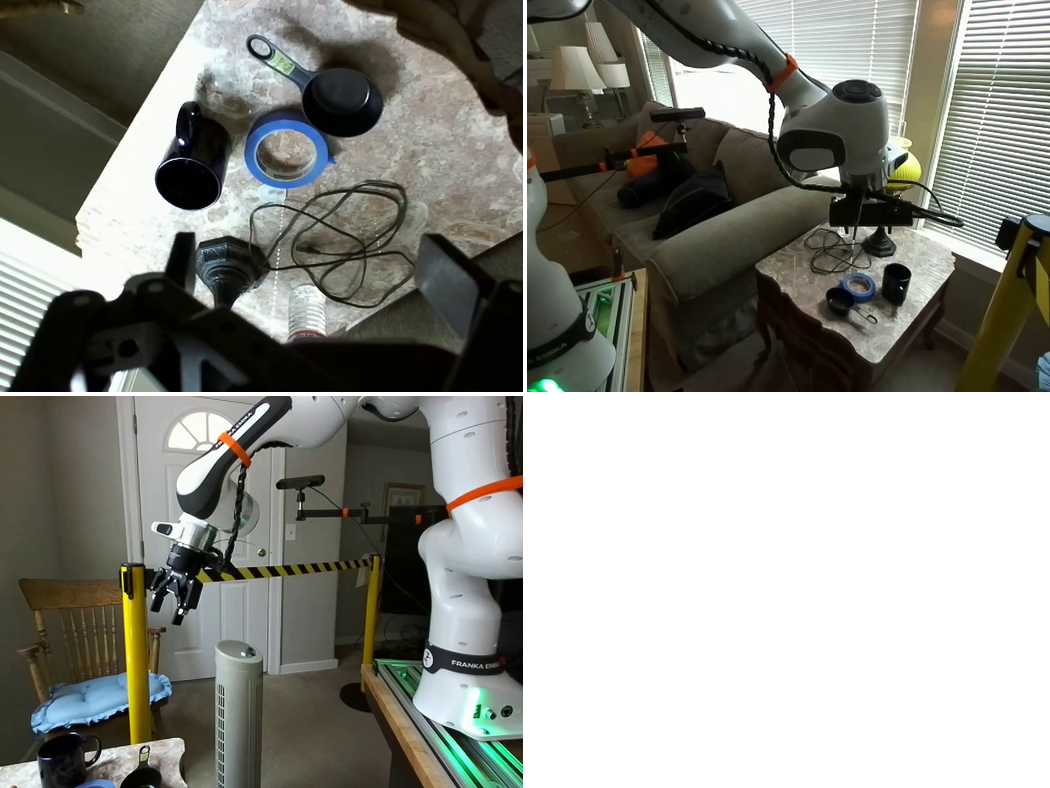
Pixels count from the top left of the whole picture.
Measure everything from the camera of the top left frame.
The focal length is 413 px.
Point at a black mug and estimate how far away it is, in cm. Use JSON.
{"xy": [212, 140], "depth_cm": 51.4}
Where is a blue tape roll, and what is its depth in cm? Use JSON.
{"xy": [253, 154], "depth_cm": 53.8}
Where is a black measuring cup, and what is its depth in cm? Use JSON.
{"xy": [342, 104], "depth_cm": 49.7}
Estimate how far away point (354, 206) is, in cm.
60.1
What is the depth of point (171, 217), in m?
0.674
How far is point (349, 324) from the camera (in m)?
0.777
